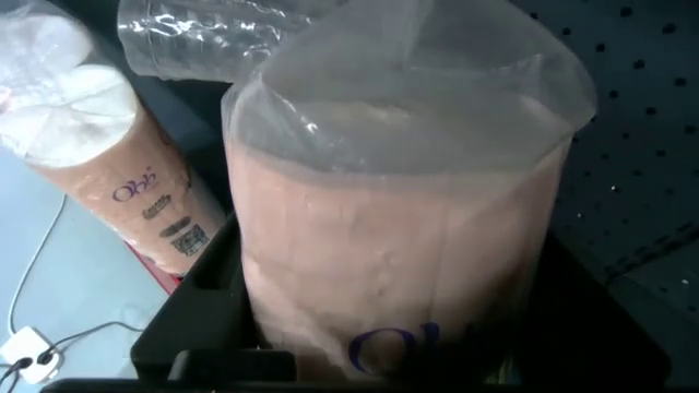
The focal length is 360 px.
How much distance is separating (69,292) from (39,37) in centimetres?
132.8

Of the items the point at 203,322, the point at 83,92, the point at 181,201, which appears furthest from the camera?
the point at 181,201

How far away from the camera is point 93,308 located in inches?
47.26

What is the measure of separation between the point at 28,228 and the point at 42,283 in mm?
225

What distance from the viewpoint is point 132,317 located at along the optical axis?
119.1cm

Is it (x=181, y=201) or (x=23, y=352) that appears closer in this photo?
(x=181, y=201)

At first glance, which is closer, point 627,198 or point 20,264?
point 627,198

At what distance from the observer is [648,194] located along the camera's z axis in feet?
0.93

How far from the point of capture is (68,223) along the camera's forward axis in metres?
1.32

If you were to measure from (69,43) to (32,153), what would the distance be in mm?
107

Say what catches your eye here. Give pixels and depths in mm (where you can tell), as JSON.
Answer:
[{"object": "held pack", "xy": [399, 207]}, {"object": "standing pack", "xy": [89, 153], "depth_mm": 195}]

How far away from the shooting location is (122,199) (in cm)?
22.7

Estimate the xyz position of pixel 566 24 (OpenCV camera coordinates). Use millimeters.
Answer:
(151, -120, 245)

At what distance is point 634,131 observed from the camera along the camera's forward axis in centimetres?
26.0

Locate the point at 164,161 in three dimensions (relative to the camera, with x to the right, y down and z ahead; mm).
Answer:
(-126, -25, 242)

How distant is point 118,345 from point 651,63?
142.6 centimetres

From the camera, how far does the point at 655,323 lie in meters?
0.33

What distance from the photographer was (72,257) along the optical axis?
128.5 centimetres
